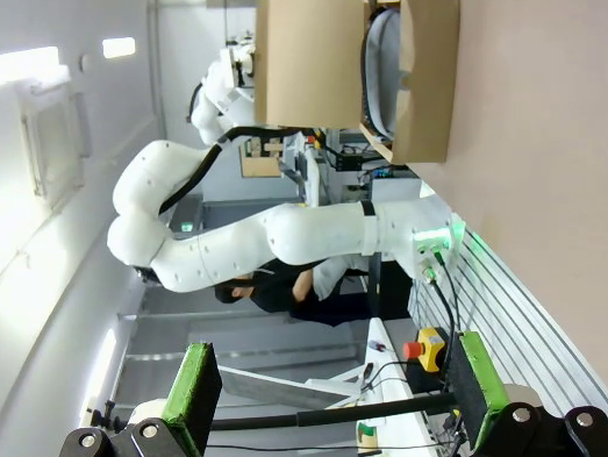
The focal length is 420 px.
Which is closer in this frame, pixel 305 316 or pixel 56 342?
pixel 56 342

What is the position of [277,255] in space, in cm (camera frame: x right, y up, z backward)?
(-5.4, -5.4, -85.9)

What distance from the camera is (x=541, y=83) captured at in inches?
14.01

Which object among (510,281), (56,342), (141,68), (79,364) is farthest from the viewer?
(141,68)

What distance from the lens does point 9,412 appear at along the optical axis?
1726 mm

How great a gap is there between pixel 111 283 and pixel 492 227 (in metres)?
3.59

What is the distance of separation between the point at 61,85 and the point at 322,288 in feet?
7.85

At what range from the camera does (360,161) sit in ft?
8.14

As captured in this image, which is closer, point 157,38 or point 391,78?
point 391,78

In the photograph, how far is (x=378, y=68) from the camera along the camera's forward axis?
0.61 metres

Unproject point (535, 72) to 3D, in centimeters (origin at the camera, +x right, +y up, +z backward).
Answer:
(23.1, 15.8, -36.1)

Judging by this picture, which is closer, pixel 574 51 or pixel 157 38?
pixel 574 51

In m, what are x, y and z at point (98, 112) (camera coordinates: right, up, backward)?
(-1.795, 1.023, -3.312)

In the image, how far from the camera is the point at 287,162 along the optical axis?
11.686 ft

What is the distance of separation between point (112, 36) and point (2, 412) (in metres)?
3.40

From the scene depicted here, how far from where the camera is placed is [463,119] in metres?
0.53

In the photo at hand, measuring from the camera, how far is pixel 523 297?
2.059ft

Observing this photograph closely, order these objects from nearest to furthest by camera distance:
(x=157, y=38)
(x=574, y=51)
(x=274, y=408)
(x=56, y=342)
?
1. (x=574, y=51)
2. (x=56, y=342)
3. (x=274, y=408)
4. (x=157, y=38)

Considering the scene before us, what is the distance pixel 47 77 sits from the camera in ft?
7.73

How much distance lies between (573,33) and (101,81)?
12.704ft

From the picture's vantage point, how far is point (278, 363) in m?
3.53

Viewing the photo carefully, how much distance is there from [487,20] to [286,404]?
0.91m

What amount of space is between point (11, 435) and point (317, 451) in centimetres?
203.3
